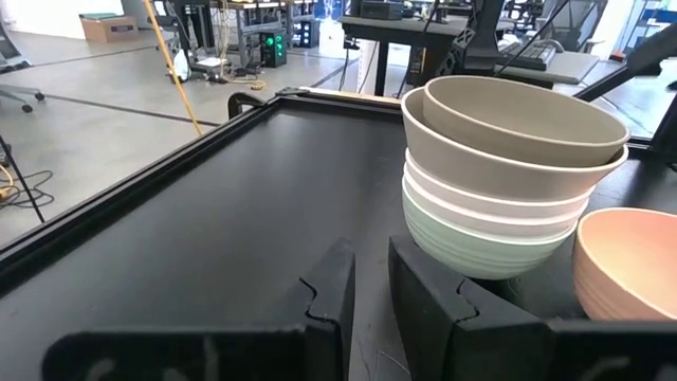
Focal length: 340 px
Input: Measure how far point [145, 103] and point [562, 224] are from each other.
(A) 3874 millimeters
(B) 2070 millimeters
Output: A
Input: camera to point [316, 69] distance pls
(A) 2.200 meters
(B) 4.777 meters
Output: B
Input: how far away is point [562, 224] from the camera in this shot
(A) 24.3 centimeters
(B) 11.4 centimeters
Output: A
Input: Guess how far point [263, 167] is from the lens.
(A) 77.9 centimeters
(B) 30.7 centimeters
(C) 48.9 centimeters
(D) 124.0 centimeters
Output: C
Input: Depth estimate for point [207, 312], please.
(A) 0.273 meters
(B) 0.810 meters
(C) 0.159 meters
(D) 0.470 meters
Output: A
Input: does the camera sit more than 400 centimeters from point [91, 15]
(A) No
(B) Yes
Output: B
